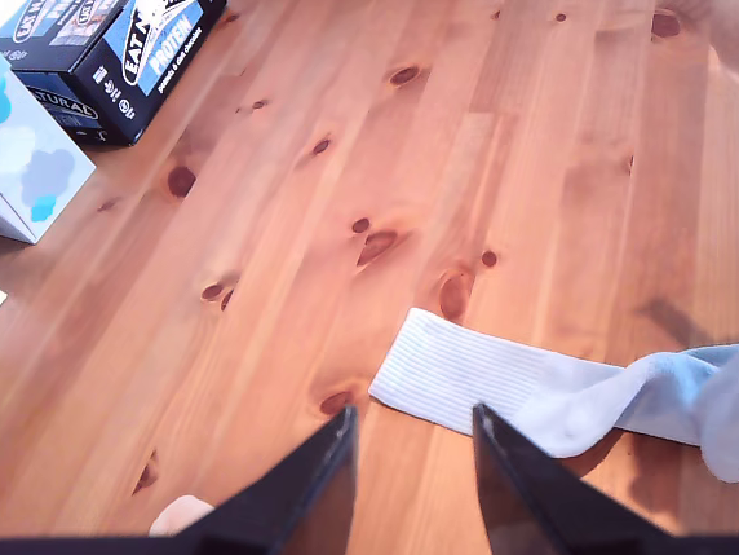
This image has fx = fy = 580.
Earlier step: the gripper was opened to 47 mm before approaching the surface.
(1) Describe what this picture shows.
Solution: A pale ribbed sock lies on a wooden surface in front of two dark gripper fingers, with a black snack box and a white patterned box at the upper left.
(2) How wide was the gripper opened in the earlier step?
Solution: 47 mm
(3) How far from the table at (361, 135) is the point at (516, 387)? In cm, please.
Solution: Approx. 27.7 centimetres
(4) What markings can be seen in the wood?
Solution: The wood has dark reddish-brown knots scattered across its planks.
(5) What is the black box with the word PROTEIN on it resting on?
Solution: A wooden surface
